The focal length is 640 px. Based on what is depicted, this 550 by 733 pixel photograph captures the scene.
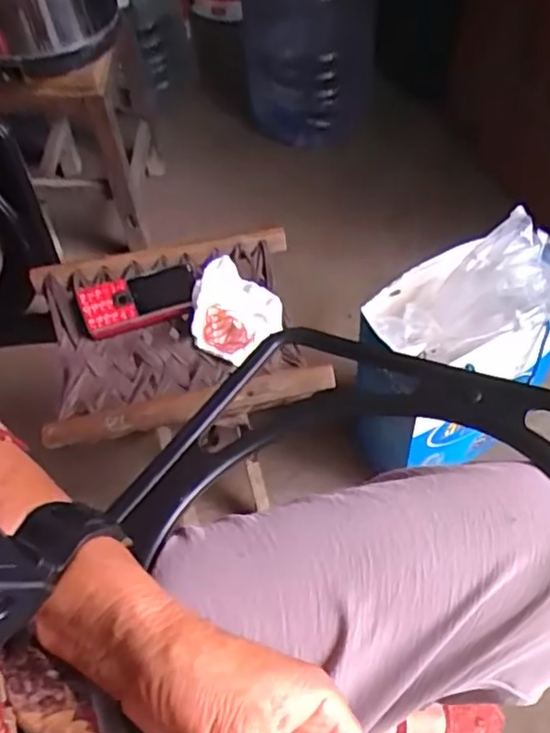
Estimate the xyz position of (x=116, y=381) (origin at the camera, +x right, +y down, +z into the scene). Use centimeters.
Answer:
(-15.4, 3.1, 67.8)

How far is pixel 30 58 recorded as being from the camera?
3.249 feet

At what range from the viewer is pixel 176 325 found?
2.385ft

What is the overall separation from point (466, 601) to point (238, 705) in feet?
0.42

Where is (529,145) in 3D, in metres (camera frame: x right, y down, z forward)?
(0.576, -0.456, 1.503)

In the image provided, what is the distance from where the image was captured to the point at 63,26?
99.2 cm

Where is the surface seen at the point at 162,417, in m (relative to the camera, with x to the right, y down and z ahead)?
(-0.103, 0.062, 0.625)

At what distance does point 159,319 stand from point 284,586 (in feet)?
1.49

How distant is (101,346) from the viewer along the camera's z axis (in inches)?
28.20

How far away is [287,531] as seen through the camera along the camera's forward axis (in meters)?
0.34

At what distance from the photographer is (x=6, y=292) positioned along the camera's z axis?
1.15 metres

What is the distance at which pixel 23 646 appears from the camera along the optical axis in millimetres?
314

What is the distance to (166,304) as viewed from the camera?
72.3 centimetres

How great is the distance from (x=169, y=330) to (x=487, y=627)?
497 millimetres

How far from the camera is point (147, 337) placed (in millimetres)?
716
